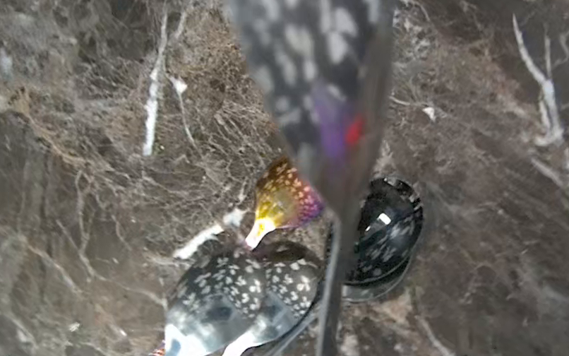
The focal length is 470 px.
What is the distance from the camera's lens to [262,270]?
23.7cm

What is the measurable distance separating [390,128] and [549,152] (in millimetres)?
89

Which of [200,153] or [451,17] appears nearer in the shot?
[200,153]

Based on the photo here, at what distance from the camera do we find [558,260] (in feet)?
0.776

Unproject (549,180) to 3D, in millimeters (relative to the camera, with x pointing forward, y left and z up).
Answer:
(250, -144, -1)

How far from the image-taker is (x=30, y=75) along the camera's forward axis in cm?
27.4

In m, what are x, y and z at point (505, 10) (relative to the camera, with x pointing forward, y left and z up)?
(0.284, -0.139, 0.098)

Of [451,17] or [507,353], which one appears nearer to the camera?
[507,353]

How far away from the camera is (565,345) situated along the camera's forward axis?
0.735ft

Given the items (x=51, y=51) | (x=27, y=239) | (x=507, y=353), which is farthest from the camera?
(x=51, y=51)

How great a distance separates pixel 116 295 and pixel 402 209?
0.142 meters

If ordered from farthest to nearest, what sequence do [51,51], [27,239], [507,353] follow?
1. [51,51]
2. [27,239]
3. [507,353]

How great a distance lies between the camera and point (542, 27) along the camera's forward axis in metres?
0.280

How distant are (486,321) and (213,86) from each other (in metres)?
0.183

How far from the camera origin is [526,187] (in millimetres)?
249

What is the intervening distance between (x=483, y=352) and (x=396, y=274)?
0.052 m

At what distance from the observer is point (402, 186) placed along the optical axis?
0.227 metres

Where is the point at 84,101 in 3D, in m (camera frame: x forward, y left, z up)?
(0.269, 0.110, 0.040)

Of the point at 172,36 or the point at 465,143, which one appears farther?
the point at 172,36

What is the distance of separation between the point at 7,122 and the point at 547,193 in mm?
293

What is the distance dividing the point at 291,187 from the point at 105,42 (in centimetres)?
14.0

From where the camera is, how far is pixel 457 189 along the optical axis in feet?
0.817

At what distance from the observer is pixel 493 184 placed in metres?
0.249
